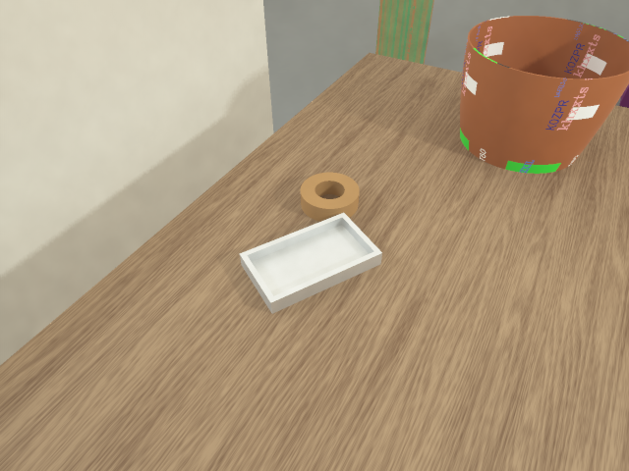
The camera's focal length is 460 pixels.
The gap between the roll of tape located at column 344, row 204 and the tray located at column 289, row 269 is 4 millimeters.
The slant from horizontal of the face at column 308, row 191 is 0 degrees.
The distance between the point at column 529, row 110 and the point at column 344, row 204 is 217 millimeters.
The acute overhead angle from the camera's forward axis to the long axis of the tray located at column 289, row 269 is 60 degrees.
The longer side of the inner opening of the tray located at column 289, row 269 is 105 millimeters.
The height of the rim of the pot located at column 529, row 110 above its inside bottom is 121 millimeters.
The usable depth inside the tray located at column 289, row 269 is 10 millimeters.
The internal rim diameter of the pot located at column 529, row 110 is 175 millimeters.
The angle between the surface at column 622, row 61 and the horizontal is 86 degrees.
